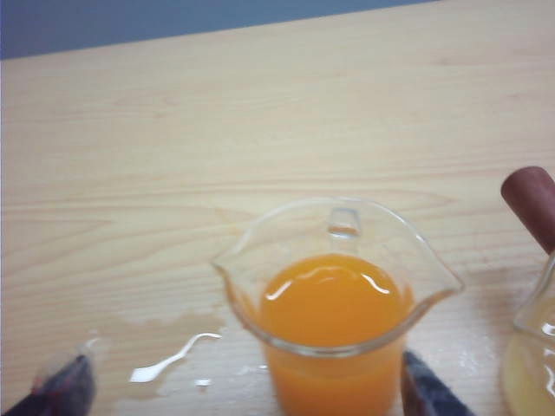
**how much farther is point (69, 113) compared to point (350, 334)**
Close to 25.3 cm.

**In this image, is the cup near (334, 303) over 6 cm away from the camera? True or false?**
true

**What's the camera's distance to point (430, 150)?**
Looks like 26.2 cm.

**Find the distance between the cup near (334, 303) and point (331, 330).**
roughly 1.0 cm

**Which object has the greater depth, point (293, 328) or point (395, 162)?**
I think point (395, 162).

